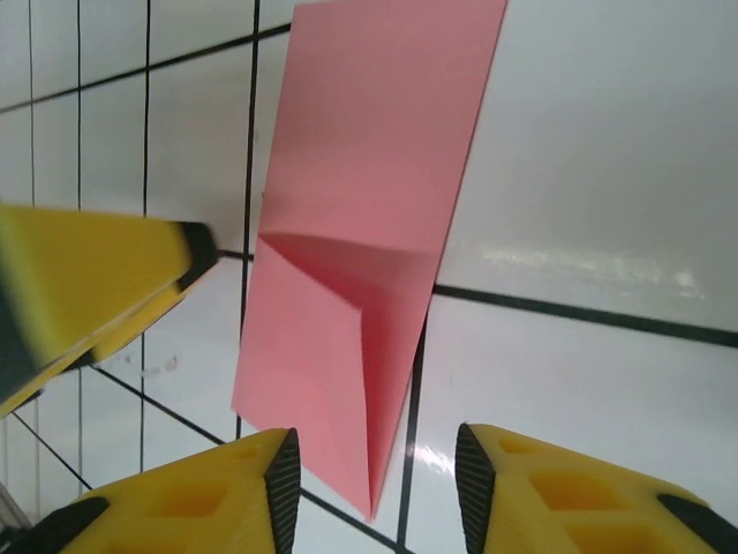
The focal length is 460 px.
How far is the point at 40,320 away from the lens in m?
0.10

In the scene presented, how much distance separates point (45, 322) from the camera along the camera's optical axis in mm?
95

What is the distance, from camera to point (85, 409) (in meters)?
0.35

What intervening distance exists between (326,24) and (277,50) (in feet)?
0.10

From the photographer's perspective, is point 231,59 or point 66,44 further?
point 66,44

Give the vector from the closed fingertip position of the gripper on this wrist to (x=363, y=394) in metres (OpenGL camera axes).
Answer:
(-0.004, -0.009, -0.085)

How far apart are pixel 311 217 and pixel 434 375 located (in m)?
0.08

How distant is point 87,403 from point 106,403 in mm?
36

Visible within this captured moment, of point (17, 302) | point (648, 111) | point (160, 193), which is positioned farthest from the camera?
point (160, 193)

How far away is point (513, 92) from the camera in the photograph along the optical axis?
136 mm

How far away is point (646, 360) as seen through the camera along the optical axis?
11.9 cm

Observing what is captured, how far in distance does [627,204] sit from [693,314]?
0.03 metres

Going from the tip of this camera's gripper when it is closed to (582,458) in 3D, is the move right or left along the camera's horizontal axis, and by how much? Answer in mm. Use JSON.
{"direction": "right", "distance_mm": 32}

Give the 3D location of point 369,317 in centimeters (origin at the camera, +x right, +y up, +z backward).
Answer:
(0.0, -1.4, -17.4)

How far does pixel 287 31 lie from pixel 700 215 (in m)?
0.17

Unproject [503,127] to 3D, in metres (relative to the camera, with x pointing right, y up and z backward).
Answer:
(0.041, 0.047, -0.139)

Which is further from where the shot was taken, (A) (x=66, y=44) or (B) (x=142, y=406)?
(A) (x=66, y=44)

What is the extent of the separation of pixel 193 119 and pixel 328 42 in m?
0.10

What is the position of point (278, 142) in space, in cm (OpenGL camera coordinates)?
(-4.0, 6.1, -20.0)

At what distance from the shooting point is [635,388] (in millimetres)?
121

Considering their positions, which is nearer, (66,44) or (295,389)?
(295,389)

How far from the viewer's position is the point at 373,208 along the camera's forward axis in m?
0.17

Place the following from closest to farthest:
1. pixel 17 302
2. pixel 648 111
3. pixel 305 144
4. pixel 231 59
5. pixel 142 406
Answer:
pixel 17 302 → pixel 648 111 → pixel 305 144 → pixel 231 59 → pixel 142 406

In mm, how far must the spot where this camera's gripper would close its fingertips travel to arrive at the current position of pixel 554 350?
67

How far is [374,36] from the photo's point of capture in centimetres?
16.5

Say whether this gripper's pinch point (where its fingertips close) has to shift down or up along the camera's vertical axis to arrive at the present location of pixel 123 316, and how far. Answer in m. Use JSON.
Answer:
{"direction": "up", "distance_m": 0.026}

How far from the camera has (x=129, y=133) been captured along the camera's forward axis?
28.2 centimetres
